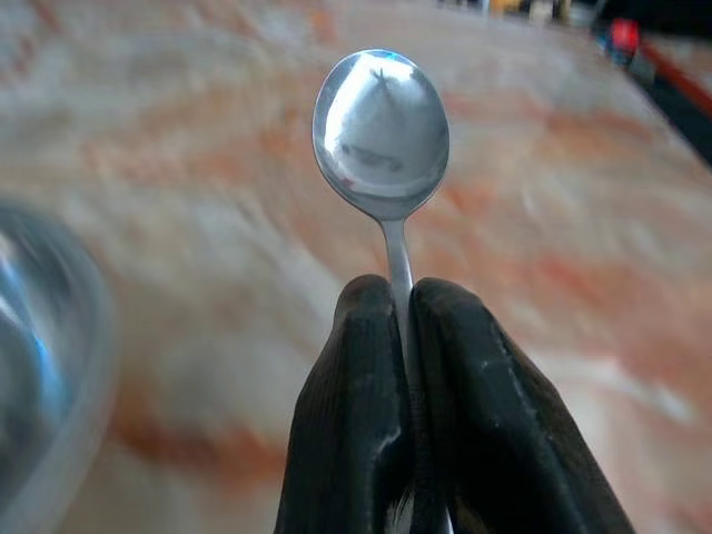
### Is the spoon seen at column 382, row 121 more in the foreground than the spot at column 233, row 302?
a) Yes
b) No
a

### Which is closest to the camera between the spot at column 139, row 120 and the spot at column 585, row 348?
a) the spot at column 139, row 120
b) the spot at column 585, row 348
b

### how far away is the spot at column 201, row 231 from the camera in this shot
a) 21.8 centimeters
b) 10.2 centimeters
a

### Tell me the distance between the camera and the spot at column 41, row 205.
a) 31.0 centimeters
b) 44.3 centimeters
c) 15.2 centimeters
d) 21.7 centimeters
d

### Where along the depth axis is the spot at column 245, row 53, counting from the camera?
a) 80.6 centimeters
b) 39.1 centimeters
b

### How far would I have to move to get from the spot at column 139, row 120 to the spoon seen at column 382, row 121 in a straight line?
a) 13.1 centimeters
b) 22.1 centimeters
b

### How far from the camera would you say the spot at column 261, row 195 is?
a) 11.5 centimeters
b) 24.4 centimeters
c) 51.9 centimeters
b

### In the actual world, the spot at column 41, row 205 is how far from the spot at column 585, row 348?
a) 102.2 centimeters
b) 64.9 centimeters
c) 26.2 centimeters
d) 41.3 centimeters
c

